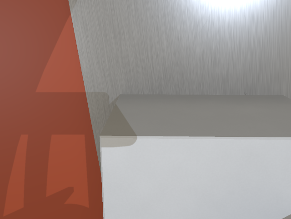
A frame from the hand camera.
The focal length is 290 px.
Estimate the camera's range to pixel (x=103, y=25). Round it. 0.20 m
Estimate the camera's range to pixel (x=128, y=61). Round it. 0.21 m
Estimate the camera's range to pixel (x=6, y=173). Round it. 0.24 m
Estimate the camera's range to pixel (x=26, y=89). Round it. 0.22 m
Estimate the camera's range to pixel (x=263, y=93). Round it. 0.21 m
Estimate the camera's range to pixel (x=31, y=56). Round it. 0.21 m
